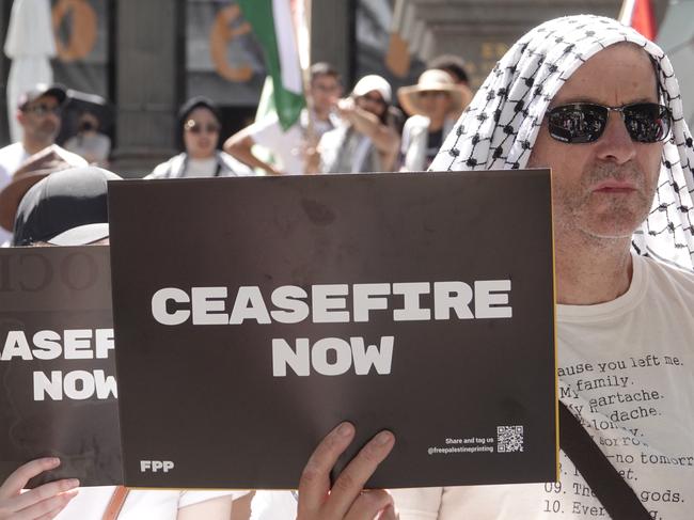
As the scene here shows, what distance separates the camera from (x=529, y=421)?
1.81m

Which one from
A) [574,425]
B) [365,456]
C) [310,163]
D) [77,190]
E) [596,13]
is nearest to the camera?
[365,456]

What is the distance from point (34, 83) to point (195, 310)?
9.55 metres

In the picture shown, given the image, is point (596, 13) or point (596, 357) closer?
point (596, 357)

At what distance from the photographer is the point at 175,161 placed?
27.2 feet

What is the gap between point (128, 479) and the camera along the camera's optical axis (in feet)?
6.05

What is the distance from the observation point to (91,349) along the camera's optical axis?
2018 millimetres

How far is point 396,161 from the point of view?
843cm

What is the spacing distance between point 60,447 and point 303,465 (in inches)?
17.0

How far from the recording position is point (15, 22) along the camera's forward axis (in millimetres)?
11492

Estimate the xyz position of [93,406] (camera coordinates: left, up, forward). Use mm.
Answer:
(403, -232, 2037)

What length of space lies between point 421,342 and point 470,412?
12 cm

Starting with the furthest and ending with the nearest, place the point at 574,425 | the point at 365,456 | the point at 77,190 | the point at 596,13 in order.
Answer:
1. the point at 596,13
2. the point at 77,190
3. the point at 574,425
4. the point at 365,456

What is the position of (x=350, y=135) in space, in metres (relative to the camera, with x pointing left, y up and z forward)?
(-0.02, 0.82, 8.46)

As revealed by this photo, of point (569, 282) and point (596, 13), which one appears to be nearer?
point (569, 282)

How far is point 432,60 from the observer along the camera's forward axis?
10.9 meters

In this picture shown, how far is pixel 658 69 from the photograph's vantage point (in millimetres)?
2611

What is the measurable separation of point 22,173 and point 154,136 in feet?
45.7

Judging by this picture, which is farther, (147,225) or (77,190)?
(77,190)

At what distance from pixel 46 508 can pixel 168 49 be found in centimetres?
1624

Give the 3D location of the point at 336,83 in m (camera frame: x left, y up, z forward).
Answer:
(0.08, 1.31, 9.55)

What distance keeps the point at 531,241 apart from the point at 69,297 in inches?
28.7

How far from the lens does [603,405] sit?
230 cm
